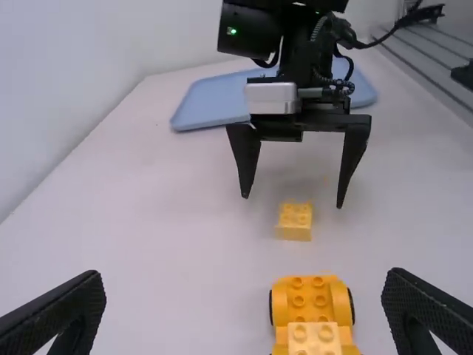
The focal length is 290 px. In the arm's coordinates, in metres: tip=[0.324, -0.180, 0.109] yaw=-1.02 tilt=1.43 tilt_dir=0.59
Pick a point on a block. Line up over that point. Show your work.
Block: at (314, 339)
Where the gripper would land: below the picture
Offset right in the picture ≈ 0.018 m
Offset up in the picture ≈ 0.031 m
Picture right, in the arm's axes = (cos(yaw), sin(yaw)) = (cos(-1.02), sin(-1.02)) = (0.523, -0.852)
Picture up, in the arm's axes = (-sin(yaw), cos(yaw)) = (0.852, 0.523)
Move = offset right · picture right + offset up · picture up = 0.018 · (0.523, -0.852) + 0.031 · (0.852, 0.523) = (0.036, 0.001) m
New position = tip + move = (0.324, -0.180) + (0.036, 0.001) = (0.360, -0.179) m
Distance to move = √(0.036² + 0.001²) = 0.036 m
Lined up already (within 0.02 m)? 0.036 ≥ 0.02, so no
